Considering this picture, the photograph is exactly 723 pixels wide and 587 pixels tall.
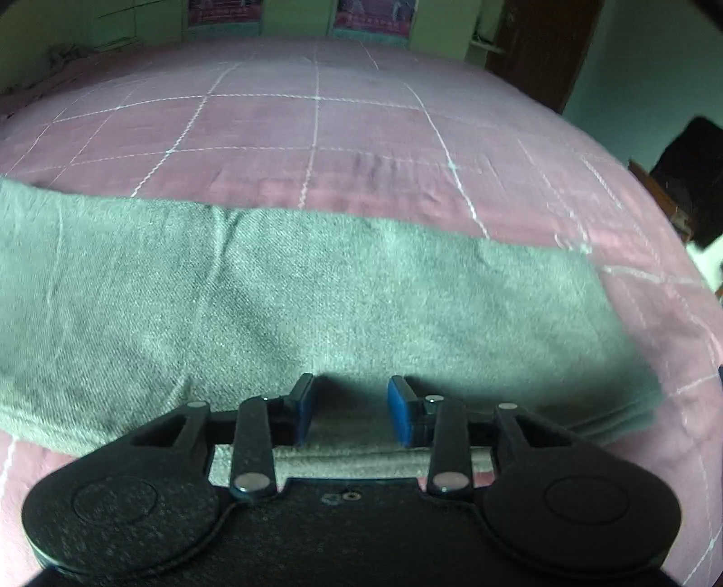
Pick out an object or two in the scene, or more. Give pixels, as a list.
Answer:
- dark door (542, 40)

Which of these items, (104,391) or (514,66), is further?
(514,66)

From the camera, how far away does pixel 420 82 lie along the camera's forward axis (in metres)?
0.543

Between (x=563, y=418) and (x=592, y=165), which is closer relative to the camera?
(x=563, y=418)

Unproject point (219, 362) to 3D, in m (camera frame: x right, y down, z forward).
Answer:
(-0.062, 0.025, 0.144)

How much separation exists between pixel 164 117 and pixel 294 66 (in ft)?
1.001

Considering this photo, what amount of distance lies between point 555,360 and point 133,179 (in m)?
0.351

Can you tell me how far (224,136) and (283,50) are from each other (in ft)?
1.888

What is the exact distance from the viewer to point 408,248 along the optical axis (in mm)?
197

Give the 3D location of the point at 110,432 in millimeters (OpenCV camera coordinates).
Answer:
(-108, 55, 112)

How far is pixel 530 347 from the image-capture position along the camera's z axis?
16.7cm

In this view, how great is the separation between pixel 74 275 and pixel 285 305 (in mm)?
146

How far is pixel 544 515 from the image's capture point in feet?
0.141

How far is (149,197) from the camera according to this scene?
0.222 m

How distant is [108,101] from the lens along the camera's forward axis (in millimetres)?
364

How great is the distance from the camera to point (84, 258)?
0.550 ft

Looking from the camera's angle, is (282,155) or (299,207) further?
(282,155)

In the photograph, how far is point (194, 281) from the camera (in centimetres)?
16.8
